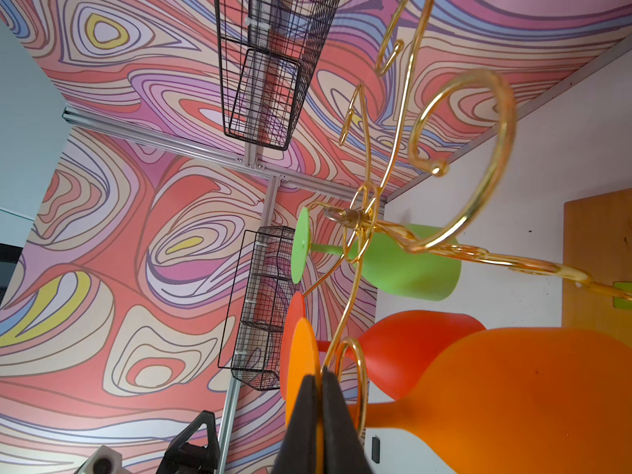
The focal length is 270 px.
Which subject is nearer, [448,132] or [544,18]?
[544,18]

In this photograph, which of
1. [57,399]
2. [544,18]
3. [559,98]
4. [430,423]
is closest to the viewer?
[430,423]

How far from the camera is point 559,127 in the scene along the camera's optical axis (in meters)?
0.388

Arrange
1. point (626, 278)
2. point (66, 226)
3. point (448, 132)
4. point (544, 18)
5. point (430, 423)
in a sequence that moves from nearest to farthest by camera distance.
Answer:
point (430, 423)
point (626, 278)
point (544, 18)
point (448, 132)
point (66, 226)

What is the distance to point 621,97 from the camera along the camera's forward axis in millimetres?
325

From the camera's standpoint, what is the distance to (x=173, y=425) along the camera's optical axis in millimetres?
667

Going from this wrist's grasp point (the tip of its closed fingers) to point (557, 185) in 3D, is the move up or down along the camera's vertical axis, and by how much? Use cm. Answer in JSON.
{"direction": "up", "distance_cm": 11.9}

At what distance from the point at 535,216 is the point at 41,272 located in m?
1.049

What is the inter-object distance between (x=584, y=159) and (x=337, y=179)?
0.595 meters

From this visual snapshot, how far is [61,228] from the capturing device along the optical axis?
2.241 ft

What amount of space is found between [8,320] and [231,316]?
1.657 ft

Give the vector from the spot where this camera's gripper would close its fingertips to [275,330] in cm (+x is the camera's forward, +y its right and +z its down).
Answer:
(63.7, -11.0, 19.0)

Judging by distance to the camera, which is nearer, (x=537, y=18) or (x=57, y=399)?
(x=537, y=18)

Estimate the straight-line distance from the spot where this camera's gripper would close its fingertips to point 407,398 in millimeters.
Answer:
65

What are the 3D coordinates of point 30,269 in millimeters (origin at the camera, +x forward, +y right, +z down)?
(650, -707, 75)

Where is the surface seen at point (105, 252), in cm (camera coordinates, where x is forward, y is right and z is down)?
(69.8, -55.7, 3.9)

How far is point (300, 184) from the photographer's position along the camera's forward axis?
862mm

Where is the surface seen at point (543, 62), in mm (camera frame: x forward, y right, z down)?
(397, 340, -245)

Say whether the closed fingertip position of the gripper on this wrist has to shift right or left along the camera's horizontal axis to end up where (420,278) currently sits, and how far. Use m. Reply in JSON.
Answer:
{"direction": "right", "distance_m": 0.111}

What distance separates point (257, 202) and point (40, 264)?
55.7 centimetres

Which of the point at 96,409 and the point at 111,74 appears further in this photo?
the point at 96,409

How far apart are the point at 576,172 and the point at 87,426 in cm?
105.4

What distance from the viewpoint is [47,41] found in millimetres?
535

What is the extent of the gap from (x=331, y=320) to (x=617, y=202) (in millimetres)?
663

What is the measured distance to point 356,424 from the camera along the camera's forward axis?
0.368 ft

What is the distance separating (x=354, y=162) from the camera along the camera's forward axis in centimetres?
75.2

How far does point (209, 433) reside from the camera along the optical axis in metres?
0.342
